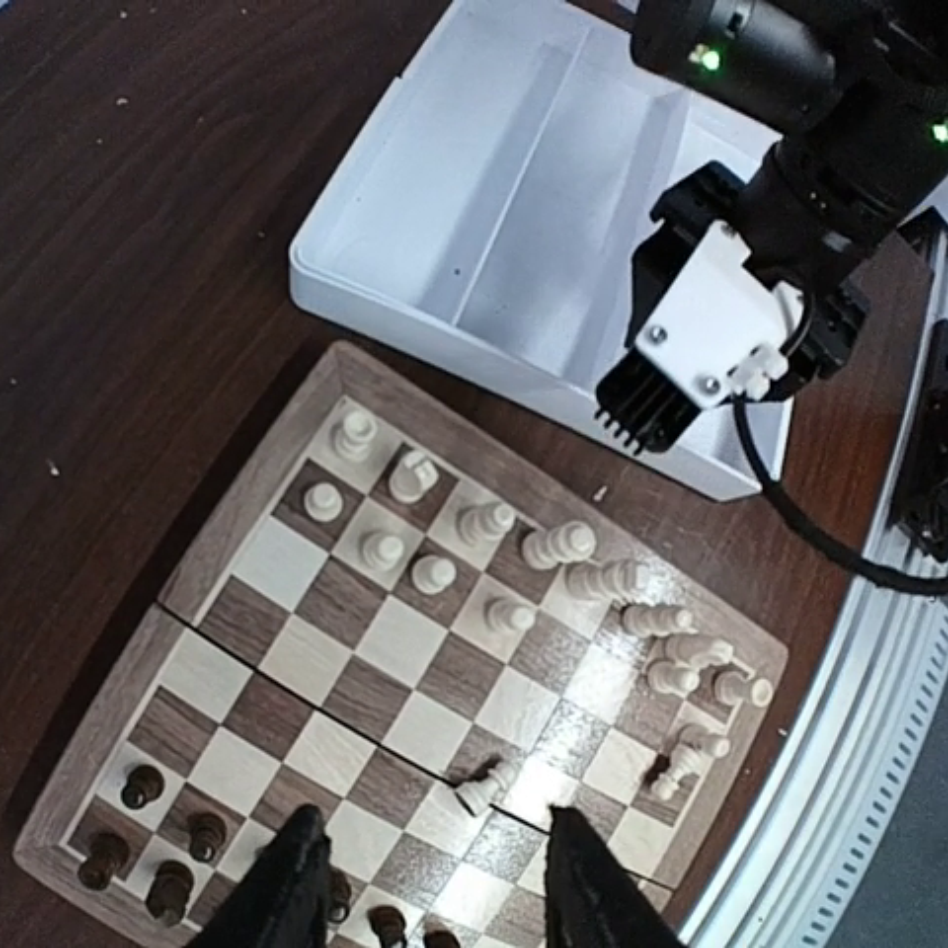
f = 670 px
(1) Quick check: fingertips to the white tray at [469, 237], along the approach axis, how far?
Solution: 306 millimetres
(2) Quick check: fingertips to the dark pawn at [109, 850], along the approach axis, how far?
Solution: 82 millimetres
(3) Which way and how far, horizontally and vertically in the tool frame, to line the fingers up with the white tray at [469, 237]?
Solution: right: 15 millimetres, up: 71 millimetres
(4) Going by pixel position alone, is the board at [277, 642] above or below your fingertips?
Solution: above
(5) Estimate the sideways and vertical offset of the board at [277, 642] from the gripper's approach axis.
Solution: left: 68 millimetres, down: 81 millimetres
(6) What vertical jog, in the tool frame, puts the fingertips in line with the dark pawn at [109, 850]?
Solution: down: 142 millimetres
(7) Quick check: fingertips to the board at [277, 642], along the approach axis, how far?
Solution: 155 millimetres
